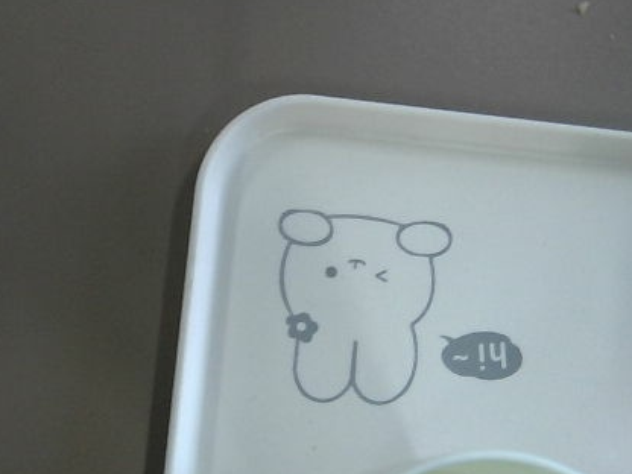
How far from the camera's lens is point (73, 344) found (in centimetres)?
22.4

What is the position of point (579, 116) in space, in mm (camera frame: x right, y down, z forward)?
(94, -43, 262)

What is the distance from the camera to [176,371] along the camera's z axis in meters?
0.223

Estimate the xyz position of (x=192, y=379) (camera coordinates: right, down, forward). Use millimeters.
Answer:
(-40, 46, 225)

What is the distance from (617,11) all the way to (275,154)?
13.7 cm

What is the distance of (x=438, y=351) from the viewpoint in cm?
24.5

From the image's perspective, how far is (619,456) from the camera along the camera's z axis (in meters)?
0.255

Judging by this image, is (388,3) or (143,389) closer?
(143,389)

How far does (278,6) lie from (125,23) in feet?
0.173

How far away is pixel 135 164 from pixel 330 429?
10.9 centimetres

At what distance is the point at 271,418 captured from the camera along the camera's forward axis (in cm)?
23.3

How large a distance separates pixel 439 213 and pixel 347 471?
9.3cm

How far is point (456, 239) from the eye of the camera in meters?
0.249

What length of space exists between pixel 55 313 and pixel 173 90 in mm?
84

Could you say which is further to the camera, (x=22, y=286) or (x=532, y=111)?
(x=532, y=111)

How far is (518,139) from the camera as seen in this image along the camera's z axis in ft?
0.831

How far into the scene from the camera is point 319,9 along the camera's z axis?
24.6 centimetres

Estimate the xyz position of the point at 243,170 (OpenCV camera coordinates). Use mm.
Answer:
(-24, -22, 235)

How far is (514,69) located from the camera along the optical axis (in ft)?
0.848

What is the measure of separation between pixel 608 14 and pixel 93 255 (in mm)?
203

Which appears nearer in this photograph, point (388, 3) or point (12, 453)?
point (12, 453)
